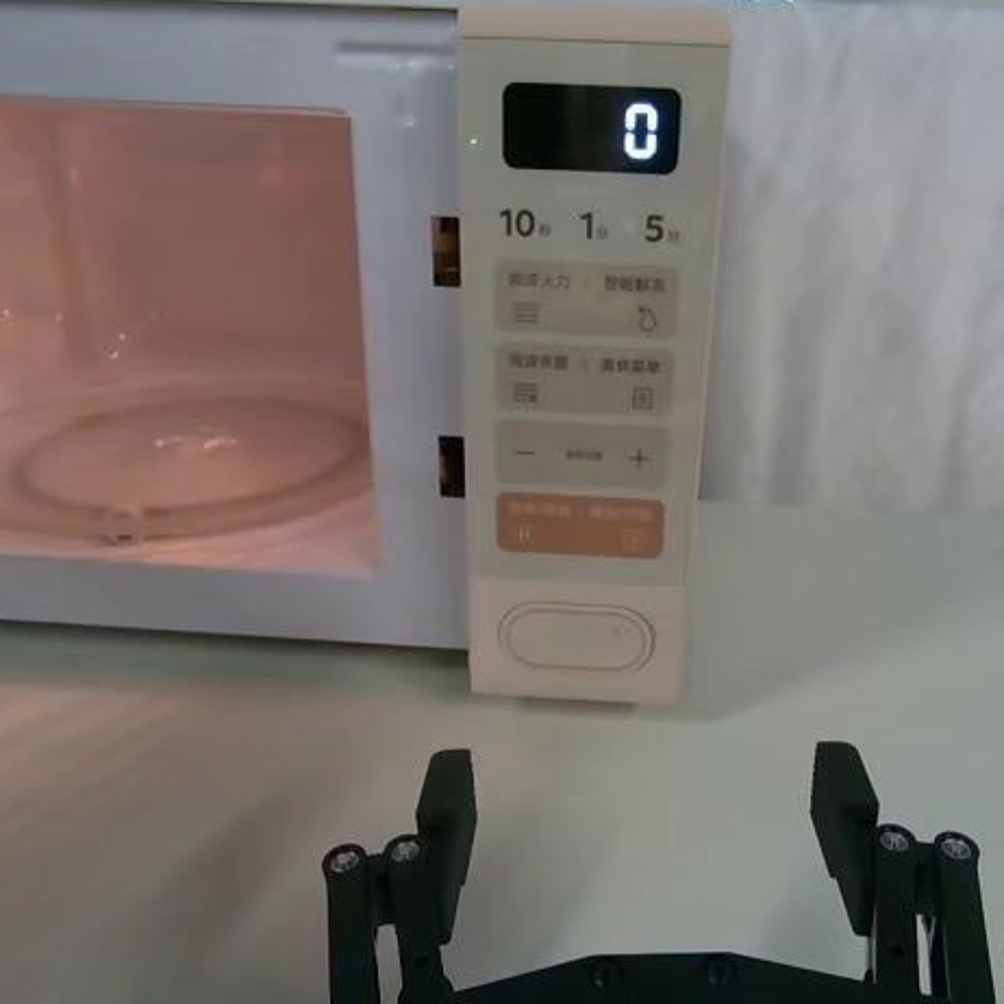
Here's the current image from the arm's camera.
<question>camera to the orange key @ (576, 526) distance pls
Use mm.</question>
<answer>304 mm</answer>
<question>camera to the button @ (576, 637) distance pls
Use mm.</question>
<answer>322 mm</answer>
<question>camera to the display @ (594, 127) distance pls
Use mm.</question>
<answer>252 mm</answer>
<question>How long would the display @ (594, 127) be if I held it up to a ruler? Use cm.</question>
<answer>5.2 cm</answer>
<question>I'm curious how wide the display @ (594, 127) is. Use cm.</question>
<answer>2.4 cm</answer>
